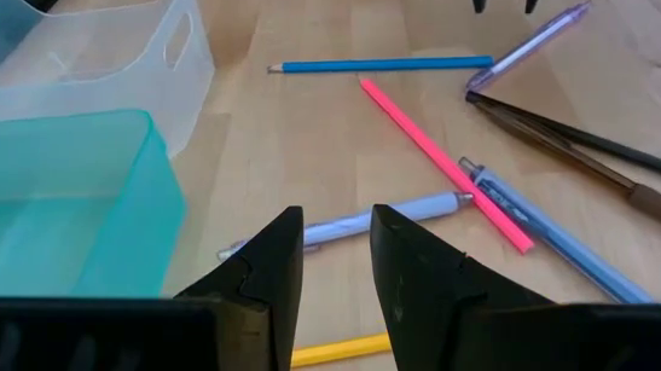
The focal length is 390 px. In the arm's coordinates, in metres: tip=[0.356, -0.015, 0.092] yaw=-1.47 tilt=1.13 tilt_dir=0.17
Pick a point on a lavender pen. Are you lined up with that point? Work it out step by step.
Lavender pen: pixel (573, 13)
Going straight down, the gripper lands at: (357, 341)
Gap right in the image ≈ 0.193 m
Gap up in the image ≈ 0.231 m
Image right, in the arm's axes = (cos(yaw), sin(yaw)) = (cos(-1.47), sin(-1.47)) = (0.101, -0.995)
Image up, in the arm's axes = (-sin(yaw), cos(yaw)) = (0.995, 0.101)
Move = gap right · image right + gap up · image up = 0.193 · (0.101, -0.995) + 0.231 · (0.995, 0.101) = (0.249, -0.169) m
New position = tip + move = (0.356, -0.015) + (0.249, -0.169) = (0.605, -0.184) m
Distance to move = √(0.249² + (-0.169)²) = 0.301 m
Lined up (within 0.02 m)? 0.301 ≥ 0.02, so no
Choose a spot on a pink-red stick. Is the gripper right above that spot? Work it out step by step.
Pink-red stick: pixel (441, 161)
Going straight down, the gripper lands at: (357, 341)
Gap right in the image ≈ 0.060 m
Gap up in the image ≈ 0.097 m
Image right, in the arm's axes = (cos(yaw), sin(yaw)) = (cos(-1.47), sin(-1.47)) = (0.101, -0.995)
Image up, in the arm's axes = (-sin(yaw), cos(yaw)) = (0.995, 0.101)
Move = gap right · image right + gap up · image up = 0.060 · (0.101, -0.995) + 0.097 · (0.995, 0.101) = (0.103, -0.050) m
New position = tip + move = (0.356, -0.015) + (0.103, -0.050) = (0.459, -0.065) m
Distance to move = √(0.103² + (-0.050)²) = 0.114 m
Lined up (within 0.02 m)? 0.114 ≥ 0.02, so no
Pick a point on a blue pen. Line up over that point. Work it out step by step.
Blue pen: pixel (517, 207)
Going straight down, the gripper lands at: (357, 341)
Gap right in the image ≈ 0.088 m
Gap up in the image ≈ 0.058 m
Image right, in the arm's axes = (cos(yaw), sin(yaw)) = (cos(-1.47), sin(-1.47)) = (0.101, -0.995)
Image up, in the arm's axes = (-sin(yaw), cos(yaw)) = (0.995, 0.101)
Move = gap right · image right + gap up · image up = 0.088 · (0.101, -0.995) + 0.058 · (0.995, 0.101) = (0.067, -0.082) m
New position = tip + move = (0.356, -0.015) + (0.067, -0.082) = (0.423, -0.097) m
Distance to move = √(0.067² + (-0.082)²) = 0.106 m
Lined up before moving (within 0.02 m)? 0.106 ≥ 0.02, so no
